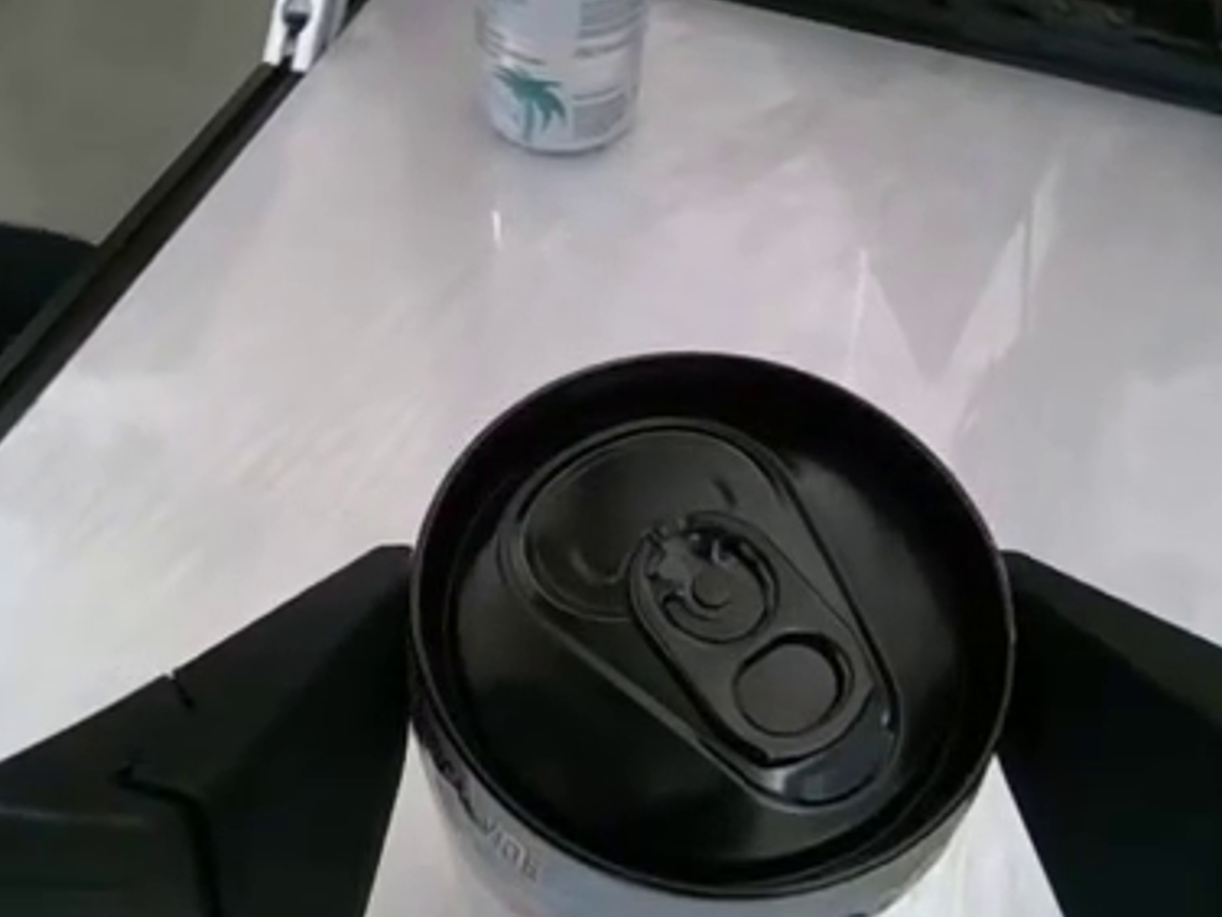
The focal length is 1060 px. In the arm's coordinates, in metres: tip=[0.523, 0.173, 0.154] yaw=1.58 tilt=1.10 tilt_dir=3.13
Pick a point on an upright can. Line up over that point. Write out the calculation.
Upright can: pixel (706, 622)
Spot straight below the gripper: (700, 594)
Error right in the picture ≈ -0.001 m
Error up in the picture ≈ -0.010 m
Picture right, in the arm's axes = (cos(yaw), sin(yaw)) = (cos(1.58), sin(1.58)) = (-0.009, 1.000)
Picture up, in the arm's axes = (-sin(yaw), cos(yaw)) = (-1.000, -0.009)
Move = error right × picture right + error up × picture up = -0.001 × (-0.009, 1.000) + (-0.010) × (-1.000, -0.009) = (0.010, -0.001) m
Goal = tip + move = (0.523, 0.173) + (0.010, -0.001) = (0.533, 0.172) m
Distance to move = √(0.010² + (-0.001)²) = 0.010 m
Already lined up (within 0.02 m)? 0.010 < 0.02, so yes
